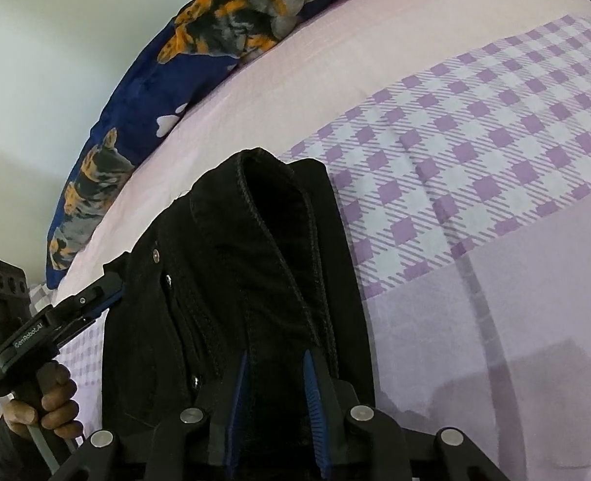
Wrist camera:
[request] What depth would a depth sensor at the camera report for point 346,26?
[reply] About 11.0 inches.
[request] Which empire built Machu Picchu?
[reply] The Inca Empire built Machu Picchu.
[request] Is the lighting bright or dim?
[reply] The lighting is fairly dim, with soft shadows at the lower right.
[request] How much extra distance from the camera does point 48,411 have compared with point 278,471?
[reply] About 2.2 inches.
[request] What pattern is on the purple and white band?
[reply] Checked
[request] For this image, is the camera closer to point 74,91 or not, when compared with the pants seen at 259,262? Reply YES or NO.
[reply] NO.
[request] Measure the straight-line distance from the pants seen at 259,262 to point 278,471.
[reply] About 4.2 inches.
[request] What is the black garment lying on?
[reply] The black garment is lying on a pale sheet.
